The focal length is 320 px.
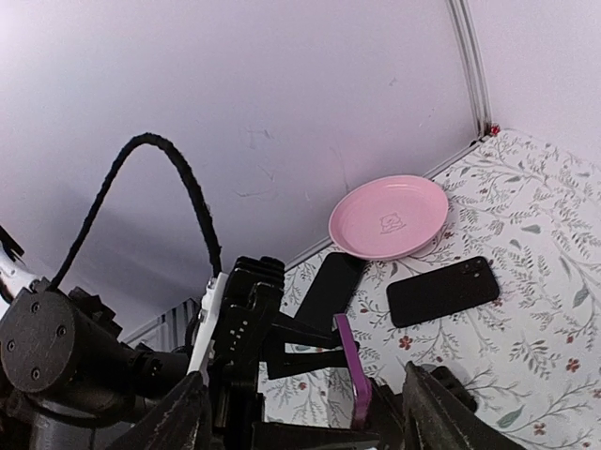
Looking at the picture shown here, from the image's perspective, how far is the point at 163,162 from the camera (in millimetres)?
463

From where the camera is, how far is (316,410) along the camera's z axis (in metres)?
0.342

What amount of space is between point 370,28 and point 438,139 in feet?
0.901

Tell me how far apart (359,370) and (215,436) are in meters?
0.086

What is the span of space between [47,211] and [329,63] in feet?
1.746

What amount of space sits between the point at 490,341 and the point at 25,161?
701 millimetres

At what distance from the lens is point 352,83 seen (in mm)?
501

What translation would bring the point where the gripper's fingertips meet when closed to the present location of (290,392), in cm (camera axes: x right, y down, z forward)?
(-1.6, 16.7, 28.1)

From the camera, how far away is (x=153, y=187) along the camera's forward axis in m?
0.476

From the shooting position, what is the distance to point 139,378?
169 mm

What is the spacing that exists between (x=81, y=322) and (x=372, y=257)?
1.246ft

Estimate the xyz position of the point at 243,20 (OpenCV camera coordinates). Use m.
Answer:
(-0.085, -0.296, 0.397)

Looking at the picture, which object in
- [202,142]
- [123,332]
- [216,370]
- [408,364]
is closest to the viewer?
[408,364]

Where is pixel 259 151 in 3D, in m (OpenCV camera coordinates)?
(-0.068, -0.117, 0.510)

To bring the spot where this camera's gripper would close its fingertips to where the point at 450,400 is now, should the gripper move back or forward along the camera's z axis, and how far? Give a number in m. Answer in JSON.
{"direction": "back", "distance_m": 0.026}

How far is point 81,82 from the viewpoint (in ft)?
1.170

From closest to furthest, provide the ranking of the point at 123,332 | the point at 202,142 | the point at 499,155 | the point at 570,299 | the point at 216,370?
1. the point at 216,370
2. the point at 570,299
3. the point at 202,142
4. the point at 499,155
5. the point at 123,332

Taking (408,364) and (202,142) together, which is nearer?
(408,364)

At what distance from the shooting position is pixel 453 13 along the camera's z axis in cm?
47.4

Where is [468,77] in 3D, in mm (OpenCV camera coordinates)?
(345, -302, 554)

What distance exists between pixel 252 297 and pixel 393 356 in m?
0.286

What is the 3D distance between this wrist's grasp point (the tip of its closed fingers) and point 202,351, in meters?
0.067

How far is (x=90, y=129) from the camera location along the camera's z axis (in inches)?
15.56

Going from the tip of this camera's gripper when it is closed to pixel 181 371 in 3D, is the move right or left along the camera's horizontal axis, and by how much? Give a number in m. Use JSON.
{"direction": "left", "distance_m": 0.076}

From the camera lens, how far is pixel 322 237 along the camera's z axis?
2.084ft

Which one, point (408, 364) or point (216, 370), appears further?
point (216, 370)
